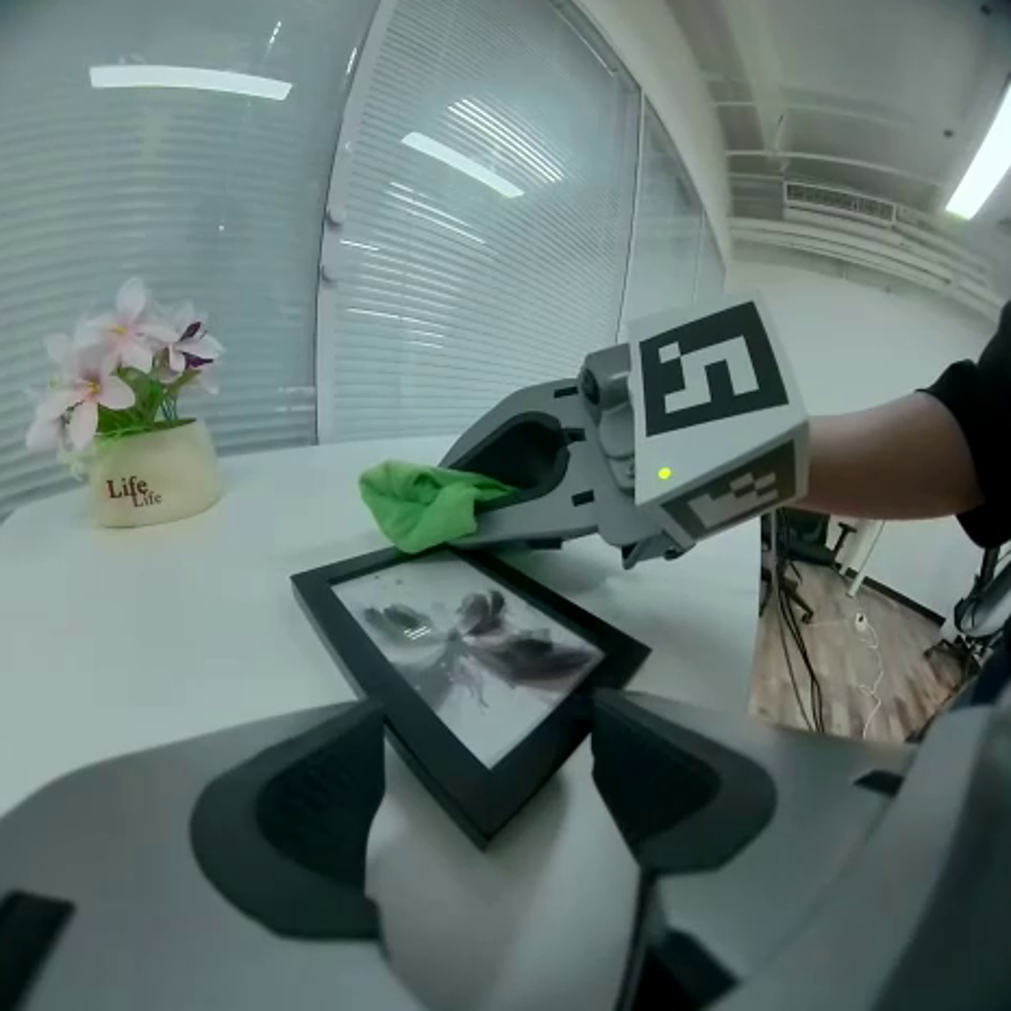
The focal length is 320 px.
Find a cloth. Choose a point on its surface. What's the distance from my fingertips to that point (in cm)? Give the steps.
Where the fingertips would meet: pixel (504, 682), depth ≈ 11.0 cm
Cloth: pixel (416, 503), depth ≈ 17.9 cm
Forward = object depth − fingertip depth = 17.9 − 11.0 = 6.9 cm
Right of the fingertips ≈ -4.5 cm
Down from the fingertips ≈ -7.0 cm
Total distance = √(forward² + right² + down²) = √(6.9² + (-4.5)² + (-7.0)²) = 10.8 cm
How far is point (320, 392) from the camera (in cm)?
48.6
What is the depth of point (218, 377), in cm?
37.6
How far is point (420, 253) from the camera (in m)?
0.49
